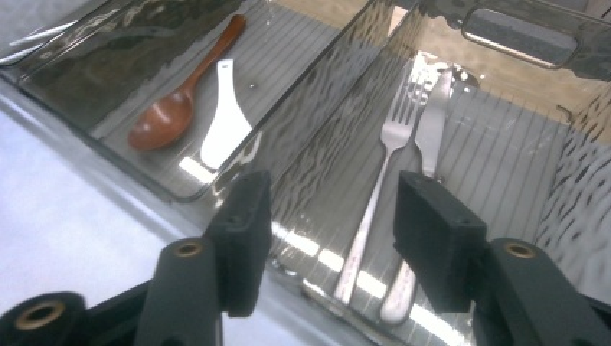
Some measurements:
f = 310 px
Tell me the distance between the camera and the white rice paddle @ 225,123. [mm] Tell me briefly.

Roughly 251 millimetres from the viewpoint.

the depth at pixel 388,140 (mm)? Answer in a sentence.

It's roughly 257 millimetres from the lens.

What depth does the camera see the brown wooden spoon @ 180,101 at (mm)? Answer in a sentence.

The depth is 257 millimetres.

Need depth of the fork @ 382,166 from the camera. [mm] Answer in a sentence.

It's about 246 millimetres away.

